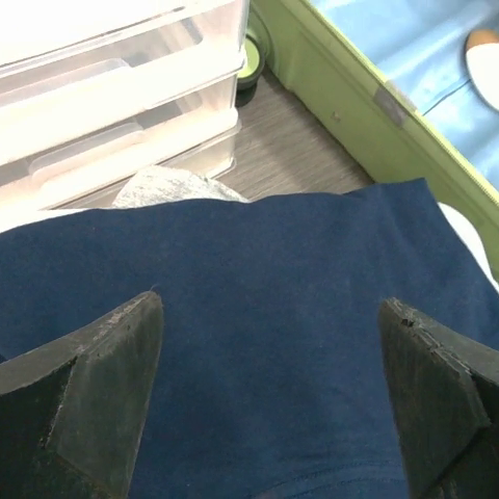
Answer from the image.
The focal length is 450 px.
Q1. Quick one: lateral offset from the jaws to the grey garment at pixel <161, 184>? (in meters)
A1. Left 0.063 m.

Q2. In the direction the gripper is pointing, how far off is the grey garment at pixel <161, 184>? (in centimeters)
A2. 11.3 cm.

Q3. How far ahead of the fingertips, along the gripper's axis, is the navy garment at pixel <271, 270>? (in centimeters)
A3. 6.1 cm.

